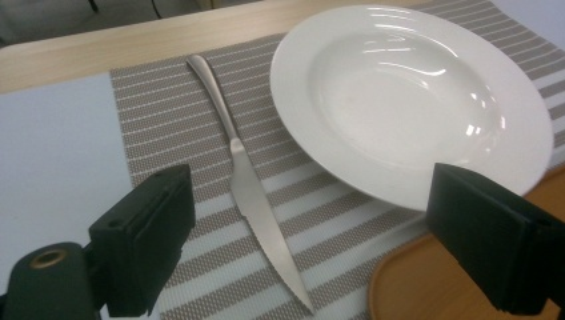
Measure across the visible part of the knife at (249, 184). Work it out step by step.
True size ≈ 2.0 cm
Edges: (232, 192), (259, 181)
Apparent size = √((259 − 232)² + (192 − 181)²) = 29 px
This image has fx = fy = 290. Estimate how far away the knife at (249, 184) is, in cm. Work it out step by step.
Depth = focal length × true size ÷ apparent size = 290 × 2.0 ÷ 29 = 20.0 cm
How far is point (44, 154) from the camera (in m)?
0.205
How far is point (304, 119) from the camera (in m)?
0.200
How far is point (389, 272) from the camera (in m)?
0.175
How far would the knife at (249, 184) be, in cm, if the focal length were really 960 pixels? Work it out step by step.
Depth = focal length × true size ÷ apparent size = 960 × 2.0 ÷ 29 = 66.2 cm
